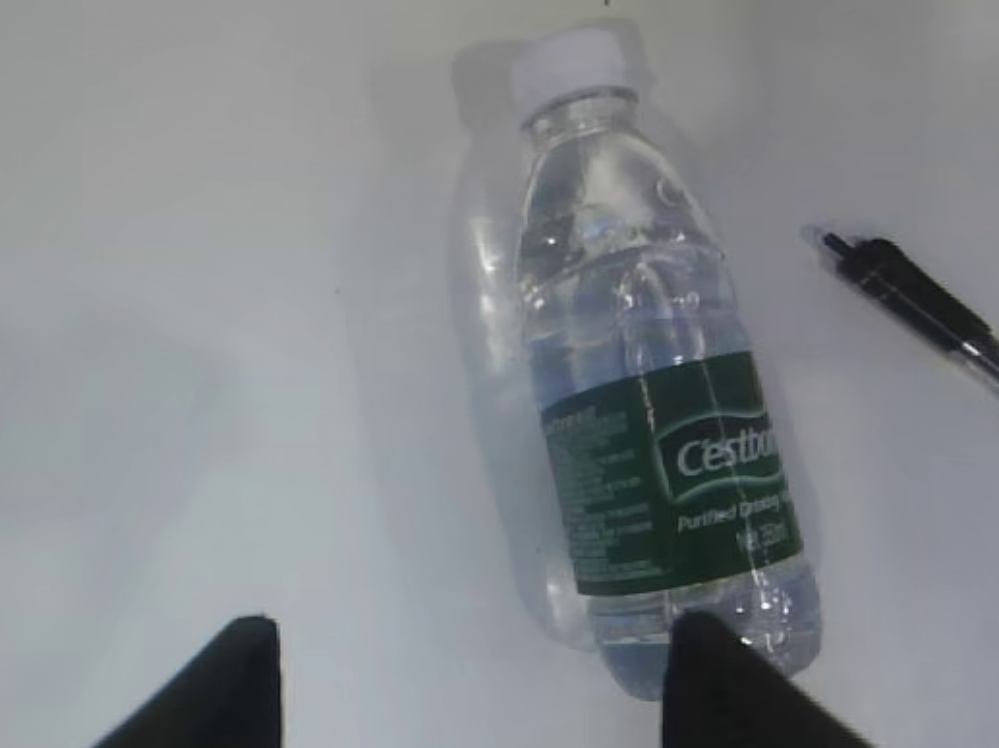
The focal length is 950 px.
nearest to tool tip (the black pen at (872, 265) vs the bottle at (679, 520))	the bottle
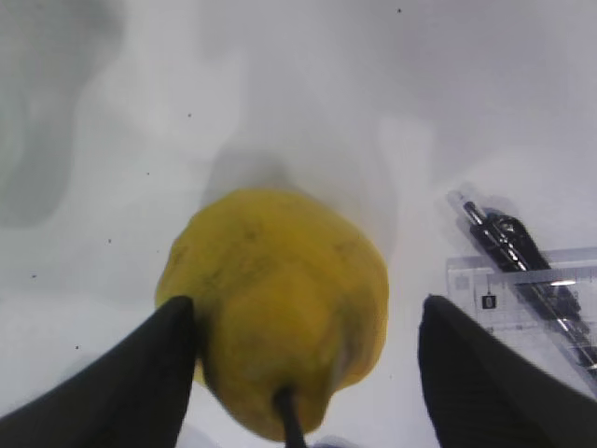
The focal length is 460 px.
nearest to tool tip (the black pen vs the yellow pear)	the yellow pear
